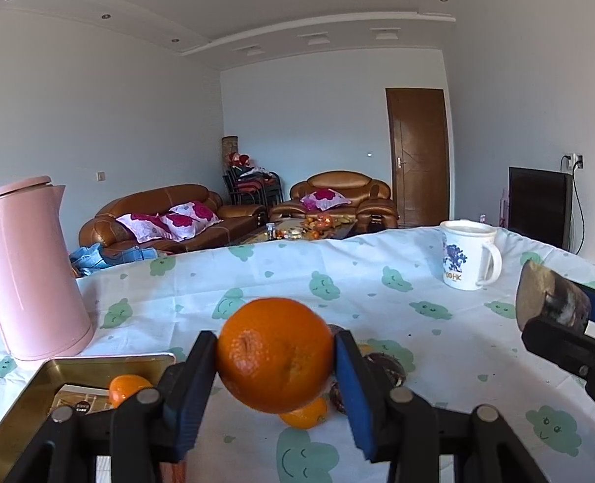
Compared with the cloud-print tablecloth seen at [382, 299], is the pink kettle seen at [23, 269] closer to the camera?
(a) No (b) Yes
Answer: b
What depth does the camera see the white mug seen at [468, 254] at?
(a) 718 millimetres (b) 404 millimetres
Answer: b
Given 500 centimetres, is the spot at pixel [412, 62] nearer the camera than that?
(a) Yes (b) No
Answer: a
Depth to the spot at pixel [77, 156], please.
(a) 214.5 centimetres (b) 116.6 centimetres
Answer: a
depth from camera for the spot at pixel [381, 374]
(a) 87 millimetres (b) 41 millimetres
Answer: a
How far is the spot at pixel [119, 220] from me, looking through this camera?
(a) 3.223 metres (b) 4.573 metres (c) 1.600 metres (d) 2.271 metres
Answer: d
